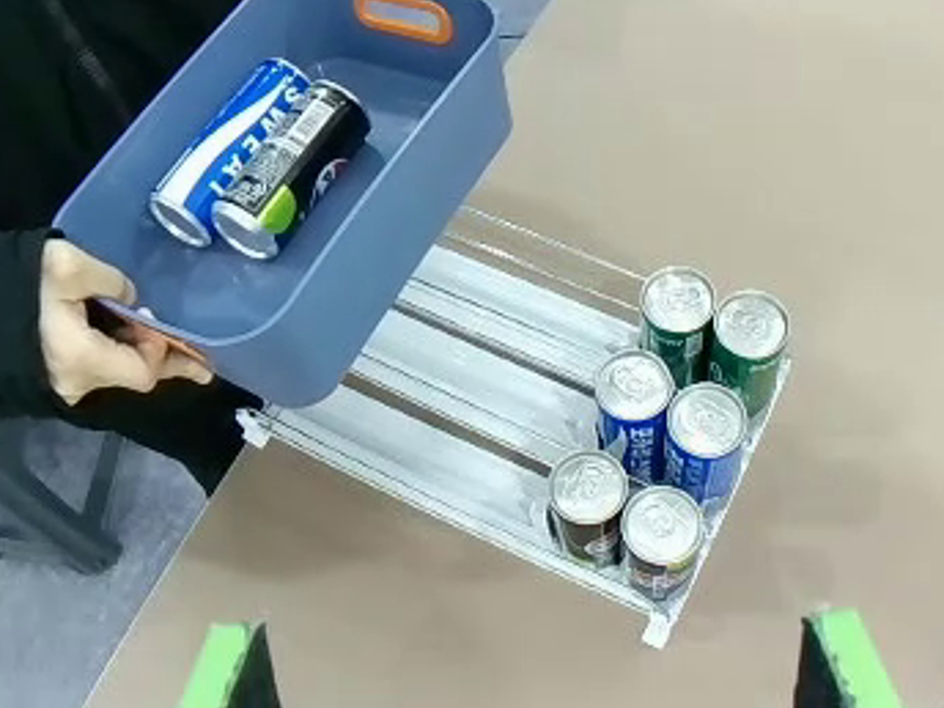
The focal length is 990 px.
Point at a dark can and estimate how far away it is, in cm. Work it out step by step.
Pixel: (300, 163)
Endpoints: (233, 245), (353, 95)
Size in the image = sqrt((353 - 233)^2 + (245 - 95)^2) = 192 px
Real size ≈ 12.5 cm
Depth = focal length * real size / size in the image = 990 * 12.5 / 192 = 64.5 cm
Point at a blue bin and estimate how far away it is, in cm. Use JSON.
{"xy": [281, 327], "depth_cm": 52.0}
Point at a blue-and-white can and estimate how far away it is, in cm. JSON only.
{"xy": [264, 102], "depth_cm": 62.2}
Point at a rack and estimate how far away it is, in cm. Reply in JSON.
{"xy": [465, 402], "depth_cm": 79.3}
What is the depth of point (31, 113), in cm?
58.8
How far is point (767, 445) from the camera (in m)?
0.76
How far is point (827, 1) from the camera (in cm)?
98.5
